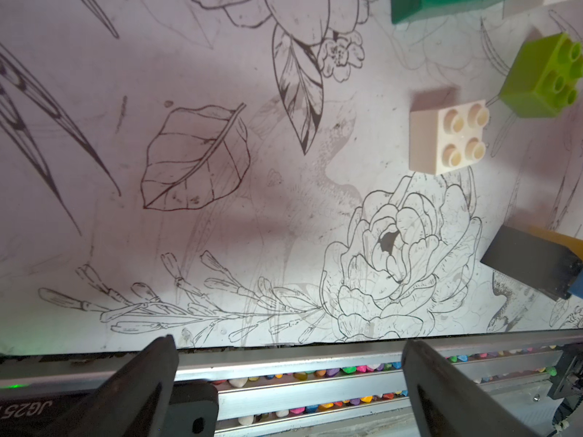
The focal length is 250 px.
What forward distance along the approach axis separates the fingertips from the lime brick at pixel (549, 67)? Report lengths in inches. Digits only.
3.7
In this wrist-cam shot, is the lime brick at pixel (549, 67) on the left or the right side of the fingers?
right
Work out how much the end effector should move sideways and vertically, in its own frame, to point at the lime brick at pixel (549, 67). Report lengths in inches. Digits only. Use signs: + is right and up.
5.7, 3.7
